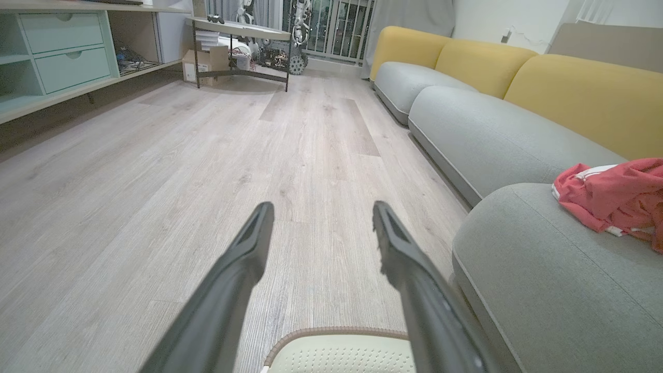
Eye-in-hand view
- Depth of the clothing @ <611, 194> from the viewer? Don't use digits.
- forty centimetres
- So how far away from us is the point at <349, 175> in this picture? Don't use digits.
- one hundred eighteen centimetres
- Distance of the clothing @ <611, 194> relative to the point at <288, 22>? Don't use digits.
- three hundred ninety centimetres
